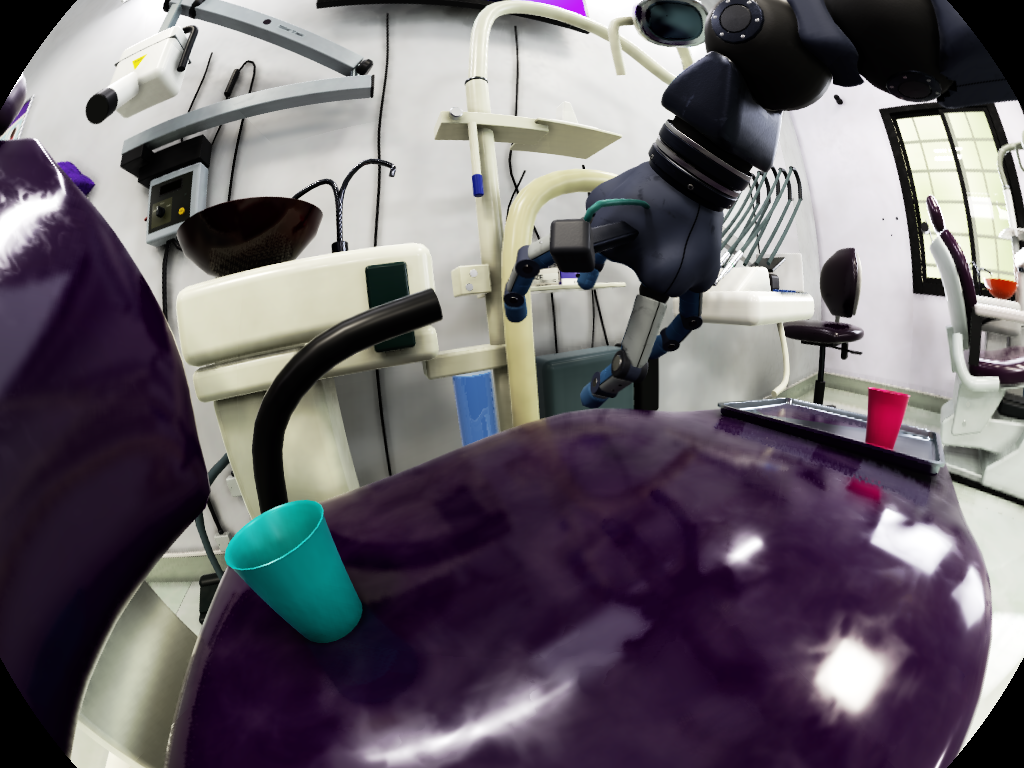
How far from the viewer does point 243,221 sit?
34.2cm

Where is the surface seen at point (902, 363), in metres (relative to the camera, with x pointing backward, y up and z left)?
(-1.230, 0.132, -2.521)

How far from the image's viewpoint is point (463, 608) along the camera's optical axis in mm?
172

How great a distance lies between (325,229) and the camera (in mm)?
713

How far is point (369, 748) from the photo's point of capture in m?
0.085

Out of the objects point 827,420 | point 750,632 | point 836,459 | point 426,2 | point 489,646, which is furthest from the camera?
point 426,2

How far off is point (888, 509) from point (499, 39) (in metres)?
1.393

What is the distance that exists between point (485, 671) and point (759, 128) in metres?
0.303

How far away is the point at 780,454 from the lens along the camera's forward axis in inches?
10.55

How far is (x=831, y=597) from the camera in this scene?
96 mm

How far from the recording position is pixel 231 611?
16.2 centimetres

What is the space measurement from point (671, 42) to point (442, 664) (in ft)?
2.967

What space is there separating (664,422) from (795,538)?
23.9 cm

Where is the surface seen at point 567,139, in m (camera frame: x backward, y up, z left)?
(-0.627, 0.532, -0.121)

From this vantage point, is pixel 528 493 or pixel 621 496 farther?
pixel 528 493

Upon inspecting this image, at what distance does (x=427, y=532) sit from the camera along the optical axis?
0.827 feet

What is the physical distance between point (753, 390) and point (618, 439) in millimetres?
1603

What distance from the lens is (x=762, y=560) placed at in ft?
0.457

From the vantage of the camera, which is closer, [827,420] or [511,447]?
[511,447]

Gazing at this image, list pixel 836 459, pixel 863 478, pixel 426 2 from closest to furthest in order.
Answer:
pixel 863 478 → pixel 836 459 → pixel 426 2

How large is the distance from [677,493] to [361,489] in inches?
12.55

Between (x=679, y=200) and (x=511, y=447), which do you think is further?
(x=511, y=447)

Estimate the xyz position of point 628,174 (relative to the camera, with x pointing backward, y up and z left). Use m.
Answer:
(-0.185, 0.132, -0.073)
